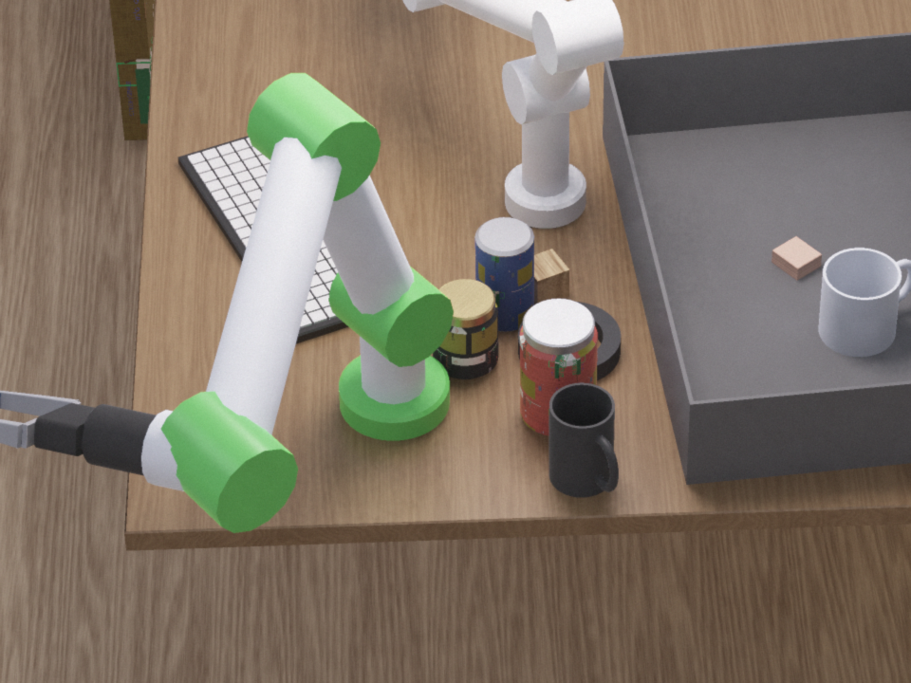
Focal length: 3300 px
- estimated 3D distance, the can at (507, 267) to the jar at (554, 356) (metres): 0.2
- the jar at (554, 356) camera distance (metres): 3.5
